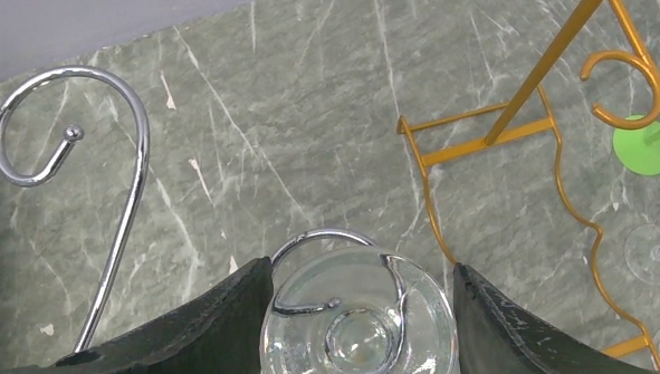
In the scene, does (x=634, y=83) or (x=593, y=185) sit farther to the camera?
(x=634, y=83)

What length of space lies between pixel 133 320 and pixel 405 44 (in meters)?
0.415

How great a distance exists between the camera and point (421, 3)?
582 millimetres

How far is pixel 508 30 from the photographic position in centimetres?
57.1

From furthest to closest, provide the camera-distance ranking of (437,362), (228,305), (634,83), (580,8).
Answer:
(634,83) → (580,8) → (437,362) → (228,305)

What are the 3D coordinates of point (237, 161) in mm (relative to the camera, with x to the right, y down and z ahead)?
(-95, -26, 525)

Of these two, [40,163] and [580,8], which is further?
[40,163]

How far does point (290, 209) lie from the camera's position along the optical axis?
508mm

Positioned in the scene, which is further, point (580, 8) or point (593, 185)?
point (593, 185)

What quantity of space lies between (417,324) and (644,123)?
11.6 centimetres

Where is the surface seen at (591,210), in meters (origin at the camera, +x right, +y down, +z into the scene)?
(0.290, 0.025, 0.503)

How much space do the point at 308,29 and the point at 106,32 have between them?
0.215 metres

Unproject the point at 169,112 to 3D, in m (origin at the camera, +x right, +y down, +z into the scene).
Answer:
(-0.169, -0.079, 0.543)

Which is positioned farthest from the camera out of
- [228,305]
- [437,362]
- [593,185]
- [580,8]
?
[593,185]

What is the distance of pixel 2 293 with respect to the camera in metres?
0.488

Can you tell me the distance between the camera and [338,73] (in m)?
0.555

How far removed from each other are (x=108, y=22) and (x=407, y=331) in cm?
51.4

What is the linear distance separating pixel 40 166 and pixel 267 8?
0.295 metres

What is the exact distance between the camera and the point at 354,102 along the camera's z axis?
1.784ft

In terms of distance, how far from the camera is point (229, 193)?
51.4cm

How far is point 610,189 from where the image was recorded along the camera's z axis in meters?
0.510

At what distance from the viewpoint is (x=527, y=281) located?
481 mm

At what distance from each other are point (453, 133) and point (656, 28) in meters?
0.309
